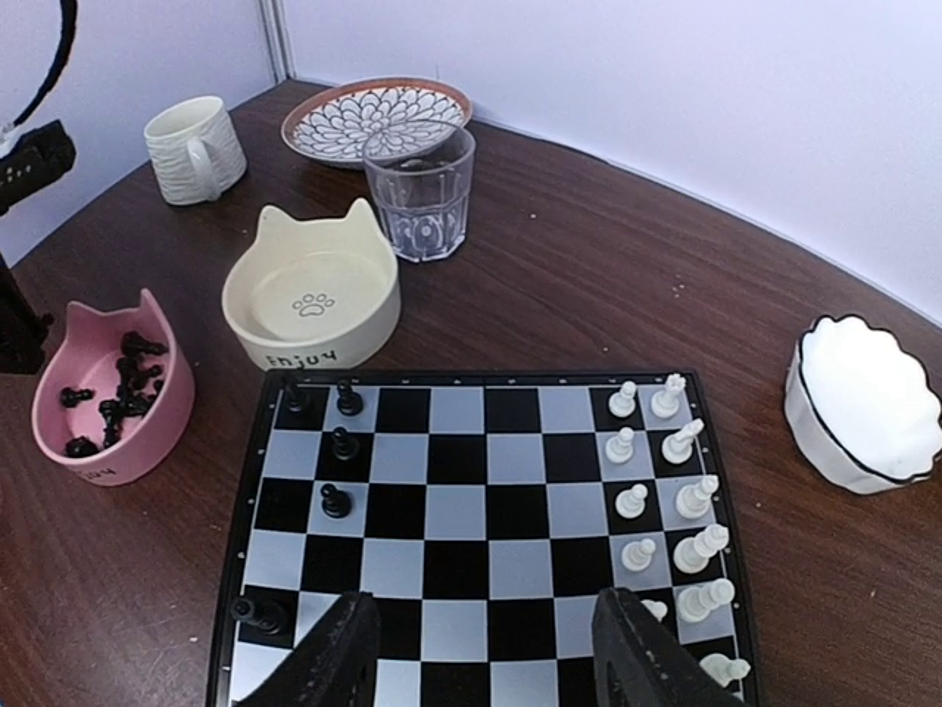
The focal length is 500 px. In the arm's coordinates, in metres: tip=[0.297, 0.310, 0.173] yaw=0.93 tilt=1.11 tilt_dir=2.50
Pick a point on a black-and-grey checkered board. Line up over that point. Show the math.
Black-and-grey checkered board: at (486, 536)
Going straight down, the gripper lands at: (486, 663)
Offset right in the picture ~ 0.001 m
Offset up in the picture ~ 0.066 m
Picture right, in the arm's axes = (cos(yaw), sin(yaw)) = (cos(0.93), sin(0.93)) = (0.598, 0.802)
Picture up, in the arm's axes = (-sin(yaw), cos(yaw)) = (-0.802, 0.598)
Move = offset right * picture right + offset up * picture up = 0.001 * (0.598, 0.802) + 0.066 * (-0.802, 0.598) = (-0.052, 0.040) m
Goal = tip + move = (0.297, 0.310) + (-0.052, 0.040) = (0.245, 0.350) m
Length of the move = sqrt((-0.052)**2 + 0.040**2) = 0.066 m
Lined up before the move (within 0.02 m)? 0.066 >= 0.02, so no
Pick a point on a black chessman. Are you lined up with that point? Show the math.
Black chessman: at (334, 501)
Going straight down, the gripper lands at: (486, 663)
Offset right in the picture ~ -0.077 m
Offset up in the picture ~ 0.078 m
Picture right, in the arm's axes = (cos(yaw), sin(yaw)) = (cos(0.93), sin(0.93)) = (0.598, 0.802)
Picture up, in the arm's axes = (-sin(yaw), cos(yaw)) = (-0.802, 0.598)
Move = offset right * picture right + offset up * picture up = -0.077 * (0.598, 0.802) + 0.078 * (-0.802, 0.598) = (-0.109, -0.015) m
Goal = tip + move = (0.297, 0.310) + (-0.109, -0.015) = (0.188, 0.295) m
Length of the move = sqrt((-0.109)**2 + (-0.015)**2) = 0.110 m
Lined up (within 0.02 m)? 0.110 >= 0.02, so no
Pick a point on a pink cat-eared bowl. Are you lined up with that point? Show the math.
Pink cat-eared bowl: at (83, 361)
Going straight down, the gripper lands at: (486, 663)
Offset right in the picture ~ -0.307 m
Offset up in the picture ~ 0.170 m
Picture right, in the arm's axes = (cos(yaw), sin(yaw)) = (cos(0.93), sin(0.93)) = (0.598, 0.802)
Picture up, in the arm's axes = (-sin(yaw), cos(yaw)) = (-0.802, 0.598)
Move = offset right * picture right + offset up * picture up = -0.307 * (0.598, 0.802) + 0.170 * (-0.802, 0.598) = (-0.320, -0.145) m
Goal = tip + move = (0.297, 0.310) + (-0.320, -0.145) = (-0.023, 0.165) m
Length of the move = sqrt((-0.320)**2 + (-0.145)**2) = 0.351 m
Lined up (within 0.02 m)? 0.351 >= 0.02, so no
